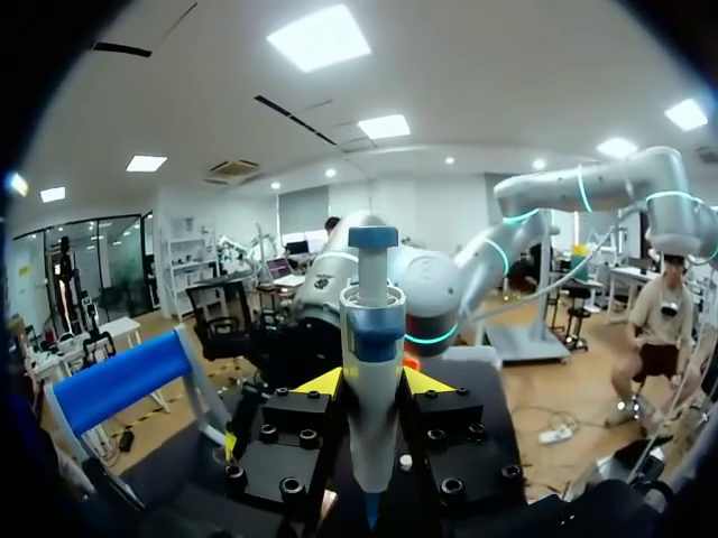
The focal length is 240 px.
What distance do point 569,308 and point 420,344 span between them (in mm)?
2591

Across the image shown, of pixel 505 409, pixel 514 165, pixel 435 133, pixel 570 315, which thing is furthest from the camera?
pixel 514 165

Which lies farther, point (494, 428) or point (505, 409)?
point (505, 409)

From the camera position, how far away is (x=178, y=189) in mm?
3373

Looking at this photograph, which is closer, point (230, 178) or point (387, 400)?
point (387, 400)

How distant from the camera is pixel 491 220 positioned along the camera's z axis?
4.646 meters

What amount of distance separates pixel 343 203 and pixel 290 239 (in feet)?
5.940

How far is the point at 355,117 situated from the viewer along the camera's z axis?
7.952 ft

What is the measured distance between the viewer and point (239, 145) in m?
2.616

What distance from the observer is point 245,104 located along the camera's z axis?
1.693m

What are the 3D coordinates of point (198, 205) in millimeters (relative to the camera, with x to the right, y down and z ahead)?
(-3620, -1568, 3874)

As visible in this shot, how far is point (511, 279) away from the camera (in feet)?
14.219

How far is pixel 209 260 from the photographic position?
13.703ft

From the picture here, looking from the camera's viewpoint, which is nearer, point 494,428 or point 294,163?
point 494,428

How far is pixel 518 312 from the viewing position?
3.088m

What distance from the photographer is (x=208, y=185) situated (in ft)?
13.304

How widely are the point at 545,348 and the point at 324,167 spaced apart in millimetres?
4462

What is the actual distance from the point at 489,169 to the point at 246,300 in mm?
5070

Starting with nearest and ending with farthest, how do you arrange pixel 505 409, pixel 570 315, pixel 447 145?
pixel 505 409
pixel 570 315
pixel 447 145

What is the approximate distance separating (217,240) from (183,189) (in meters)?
1.404

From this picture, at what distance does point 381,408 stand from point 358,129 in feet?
11.282

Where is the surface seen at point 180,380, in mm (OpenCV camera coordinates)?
(-1840, 973, 1602)

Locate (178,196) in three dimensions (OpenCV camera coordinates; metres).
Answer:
(-3.817, -1.668, 3.396)
